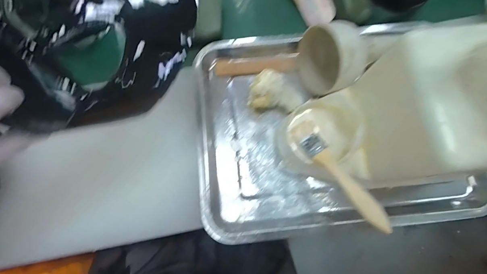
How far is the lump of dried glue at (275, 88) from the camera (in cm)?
35.3
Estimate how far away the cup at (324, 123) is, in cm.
31.3
